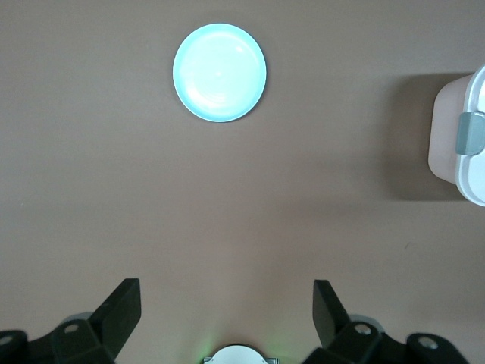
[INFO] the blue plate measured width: 0.19 metres.
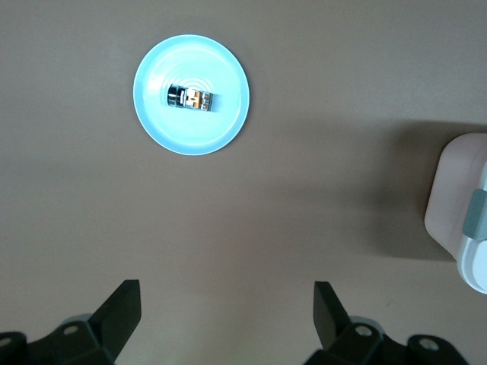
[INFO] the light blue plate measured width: 0.18 metres.
